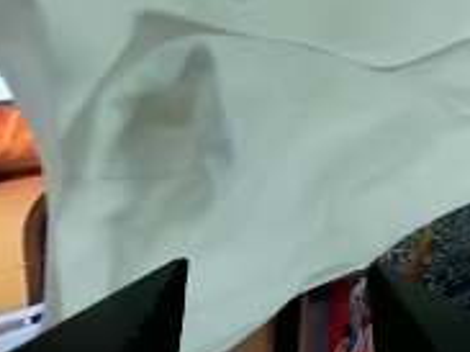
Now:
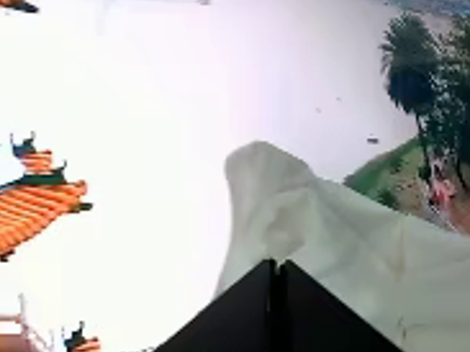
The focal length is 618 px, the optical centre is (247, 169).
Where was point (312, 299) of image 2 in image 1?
on the gripper
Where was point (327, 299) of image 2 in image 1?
on the gripper
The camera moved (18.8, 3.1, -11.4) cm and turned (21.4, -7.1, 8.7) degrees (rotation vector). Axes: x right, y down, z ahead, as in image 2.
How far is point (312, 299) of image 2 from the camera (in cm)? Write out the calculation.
Same point in image 1: it moves with the camera, so can't triangulate
Depth by eye ≈ 13.5 cm
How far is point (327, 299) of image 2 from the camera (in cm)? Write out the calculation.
Same point in image 1: it moves with the camera, so can't triangulate
Depth by eye ≈ 13.6 cm
